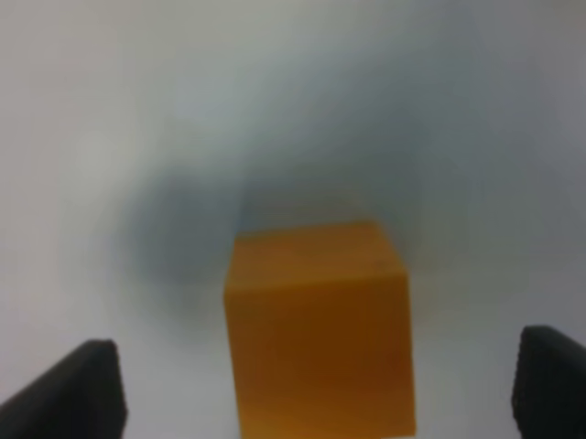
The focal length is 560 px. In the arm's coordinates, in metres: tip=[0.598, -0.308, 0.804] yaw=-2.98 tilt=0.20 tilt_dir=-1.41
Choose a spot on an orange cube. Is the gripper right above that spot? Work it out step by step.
Orange cube: at (318, 329)
Going straight down, the gripper lands at: (306, 356)
Gap right in the picture ~ 0.002 m
Gap up in the picture ~ 0.006 m
Picture right, in the arm's axes = (cos(yaw), sin(yaw)) = (cos(-2.98), sin(-2.98)) = (-0.987, -0.161)
Picture up, in the arm's axes = (-sin(yaw), cos(yaw)) = (0.161, -0.987)
Move = gap right * picture right + gap up * picture up = 0.002 * (-0.987, -0.161) + 0.006 * (0.161, -0.987) = (-0.001, -0.006) m
Target = tip + move = (0.598, -0.308) + (-0.001, -0.006) = (0.597, -0.314) m
Distance to move = sqrt((-0.001)**2 + (-0.006)**2) = 0.006 m
Lined up (within 0.02 m)? 0.006 < 0.02, so yes
